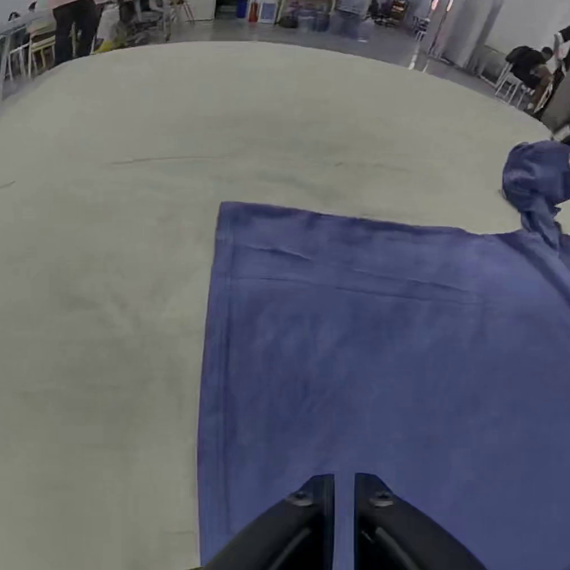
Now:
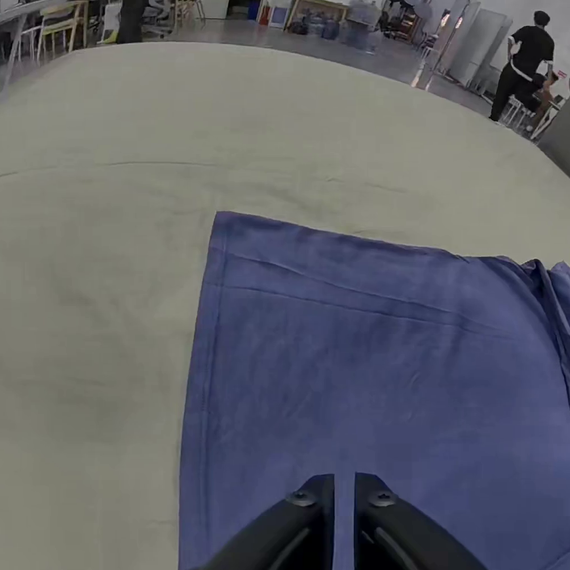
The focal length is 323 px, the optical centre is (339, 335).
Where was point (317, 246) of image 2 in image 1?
[328, 231]
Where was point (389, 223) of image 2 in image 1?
[401, 203]
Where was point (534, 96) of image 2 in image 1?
[532, 73]
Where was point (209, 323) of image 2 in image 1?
[220, 317]
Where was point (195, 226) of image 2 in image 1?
[199, 219]
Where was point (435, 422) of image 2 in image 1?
[465, 407]
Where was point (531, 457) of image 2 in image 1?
[564, 439]
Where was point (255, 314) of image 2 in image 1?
[268, 305]
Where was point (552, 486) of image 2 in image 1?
out of view
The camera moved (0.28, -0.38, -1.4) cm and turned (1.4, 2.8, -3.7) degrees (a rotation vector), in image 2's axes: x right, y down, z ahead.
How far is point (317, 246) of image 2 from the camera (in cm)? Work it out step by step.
In image 1: (328, 231)
Lens distortion: small
With the camera's turn undone = (328, 231) rotated by (-1.4, -2.8, 3.7) degrees = (319, 238)
Parallax in y = 238 - 246 = -8 px, too small to triangulate
Depth by eye ≈ 30.6 cm
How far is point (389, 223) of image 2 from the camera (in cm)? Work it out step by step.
In image 1: (401, 203)
Lens distortion: too large to triangulate
Depth by eye ≈ 36.6 cm
